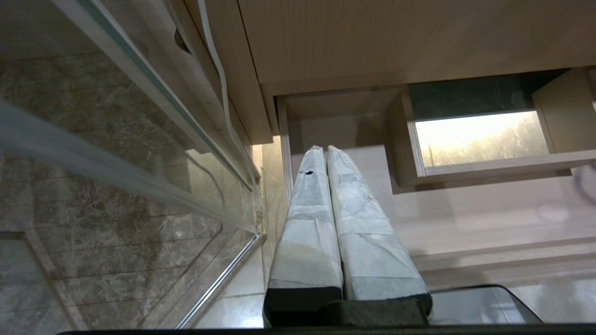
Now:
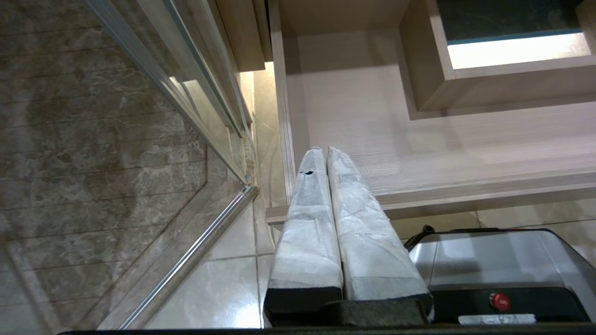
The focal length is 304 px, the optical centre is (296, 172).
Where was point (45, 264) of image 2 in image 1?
[86, 301]
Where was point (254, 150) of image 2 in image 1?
[262, 201]
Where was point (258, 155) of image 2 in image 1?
[266, 204]
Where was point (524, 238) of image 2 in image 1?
[483, 296]
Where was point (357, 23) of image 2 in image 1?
[352, 110]
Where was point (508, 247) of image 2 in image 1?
[470, 300]
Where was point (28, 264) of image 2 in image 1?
[72, 300]
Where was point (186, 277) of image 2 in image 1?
[205, 312]
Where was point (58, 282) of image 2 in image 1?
[98, 316]
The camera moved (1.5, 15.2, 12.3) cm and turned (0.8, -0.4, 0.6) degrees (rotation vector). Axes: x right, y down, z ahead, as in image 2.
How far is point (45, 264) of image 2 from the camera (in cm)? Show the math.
Match in image 1: (86, 301)
Lens distortion: small
With the camera's turn undone = (86, 301) rotated by (-0.8, 0.4, -0.6) degrees = (89, 308)
Parallax in x = 89 - 45 = 44 px
Pixels from centre = 89 - 296 = -207 px
Depth = (focal length * move right - pixels from centre * move ahead) / parallax = (304 * 1.5 - (-207) * 12.3) / 44 = (456 - (-2546.1)) / 44 = 3002.1 / 44 = 68.2 cm
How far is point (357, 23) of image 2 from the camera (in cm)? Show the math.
Match in image 1: (352, 110)
Lens distortion: small
With the camera's turn undone = (352, 110) rotated by (-0.8, 0.4, -0.6) degrees = (353, 114)
Parallax in y = 114 - 23 = 91 px
Pixels from centre = 114 - 172 = -58 px
Depth = (focal length * move down - pixels from centre * move ahead) / parallax = (304 * 15.2 - (-58) * 12.3) / 91 = (4620.8 - (-713.4)) / 91 = 5334.2 / 91 = 58.6 cm
